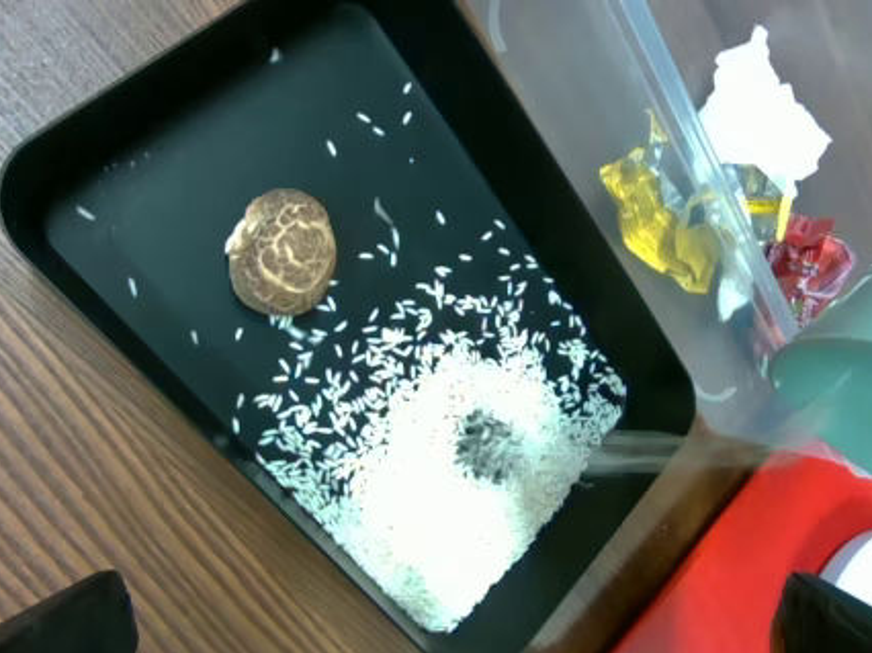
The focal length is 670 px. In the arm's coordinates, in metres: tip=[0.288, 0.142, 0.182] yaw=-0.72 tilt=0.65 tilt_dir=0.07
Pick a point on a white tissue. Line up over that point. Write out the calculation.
White tissue: at (766, 134)
Going straight down, the gripper lands at: (227, 447)
Gap right in the image ≈ 0.271 m
Gap up in the image ≈ 0.161 m
Image right, in the arm's axes = (cos(yaw), sin(yaw)) = (cos(-0.72), sin(-0.72)) = (0.752, -0.659)
Image up, in the arm's axes = (-sin(yaw), cos(yaw)) = (0.659, 0.752)
Move = gap right · image right + gap up · image up = 0.271 · (0.752, -0.659) + 0.161 · (0.659, 0.752) = (0.310, -0.058) m
Target = tip + move = (0.288, 0.142) + (0.310, -0.058) = (0.598, 0.084) m
Length of the move = √(0.310² + (-0.058)²) = 0.315 m
Lined up before moving (within 0.02 m)? 0.315 ≥ 0.02, so no
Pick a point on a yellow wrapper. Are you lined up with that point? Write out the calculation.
Yellow wrapper: at (670, 242)
Going straight down, the gripper lands at: (227, 447)
Gap right in the image ≈ 0.188 m
Gap up in the image ≈ 0.092 m
Image right, in the arm's axes = (cos(yaw), sin(yaw)) = (cos(-0.72), sin(-0.72)) = (0.752, -0.659)
Image up, in the arm's axes = (-sin(yaw), cos(yaw)) = (0.659, 0.752)
Move = gap right · image right + gap up · image up = 0.188 · (0.752, -0.659) + 0.092 · (0.659, 0.752) = (0.202, -0.055) m
Target = tip + move = (0.288, 0.142) + (0.202, -0.055) = (0.490, 0.087) m
Length of the move = √(0.202² + (-0.055)²) = 0.209 m
Lined up (within 0.02 m)? 0.209 ≥ 0.02, so no
